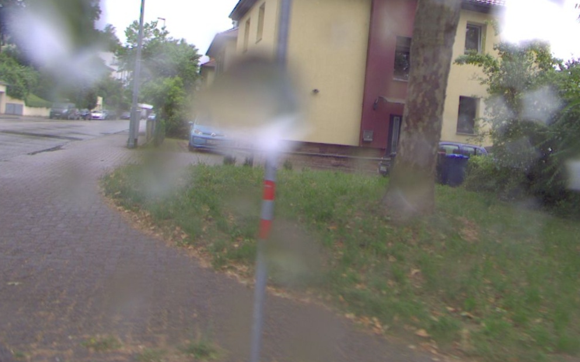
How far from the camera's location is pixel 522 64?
1214 centimetres

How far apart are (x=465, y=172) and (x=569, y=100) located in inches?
196

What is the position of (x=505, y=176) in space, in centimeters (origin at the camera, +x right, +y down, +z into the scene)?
(507, -9, 1315)

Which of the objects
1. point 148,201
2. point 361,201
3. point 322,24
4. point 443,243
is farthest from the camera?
point 322,24

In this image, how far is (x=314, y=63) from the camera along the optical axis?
837 inches

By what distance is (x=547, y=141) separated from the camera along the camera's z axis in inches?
425

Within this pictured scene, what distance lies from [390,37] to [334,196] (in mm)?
14051

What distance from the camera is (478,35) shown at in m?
23.4

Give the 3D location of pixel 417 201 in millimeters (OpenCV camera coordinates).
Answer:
(1671, 264, 7423)

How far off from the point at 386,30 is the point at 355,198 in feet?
47.7

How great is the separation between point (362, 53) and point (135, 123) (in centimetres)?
864

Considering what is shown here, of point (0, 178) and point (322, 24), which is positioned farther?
point (322, 24)

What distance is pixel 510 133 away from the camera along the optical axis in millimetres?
12098

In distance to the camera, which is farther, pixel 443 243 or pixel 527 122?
pixel 527 122

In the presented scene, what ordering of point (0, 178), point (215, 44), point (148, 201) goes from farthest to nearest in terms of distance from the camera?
point (215, 44) > point (0, 178) > point (148, 201)

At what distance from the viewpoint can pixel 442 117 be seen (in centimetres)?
739

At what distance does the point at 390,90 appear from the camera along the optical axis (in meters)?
21.7

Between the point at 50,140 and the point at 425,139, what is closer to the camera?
the point at 425,139

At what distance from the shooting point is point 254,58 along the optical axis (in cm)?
2490

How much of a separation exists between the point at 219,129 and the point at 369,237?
16168mm

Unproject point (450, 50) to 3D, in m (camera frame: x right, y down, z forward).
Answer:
(2.06, -1.61, 7.13)

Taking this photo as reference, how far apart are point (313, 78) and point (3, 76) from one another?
170 feet

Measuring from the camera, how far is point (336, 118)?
21.6 meters
